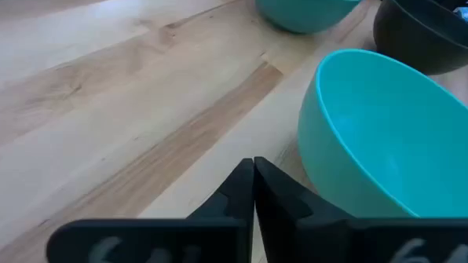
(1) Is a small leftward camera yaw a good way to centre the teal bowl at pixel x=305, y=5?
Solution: no
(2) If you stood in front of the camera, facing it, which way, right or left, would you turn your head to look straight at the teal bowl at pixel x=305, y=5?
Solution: left
